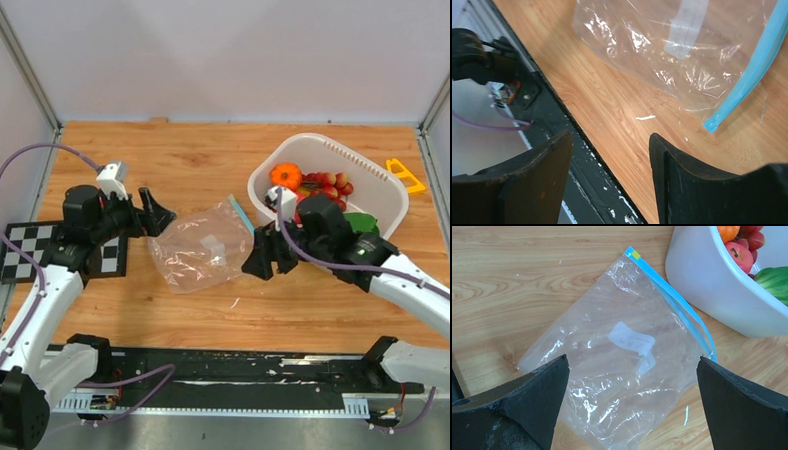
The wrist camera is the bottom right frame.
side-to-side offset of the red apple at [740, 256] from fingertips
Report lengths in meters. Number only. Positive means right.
+0.187
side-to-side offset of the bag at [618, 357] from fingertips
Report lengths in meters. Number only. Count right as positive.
-0.024
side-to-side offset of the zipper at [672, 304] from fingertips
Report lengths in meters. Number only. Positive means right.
+0.072
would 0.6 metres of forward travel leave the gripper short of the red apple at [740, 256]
No.
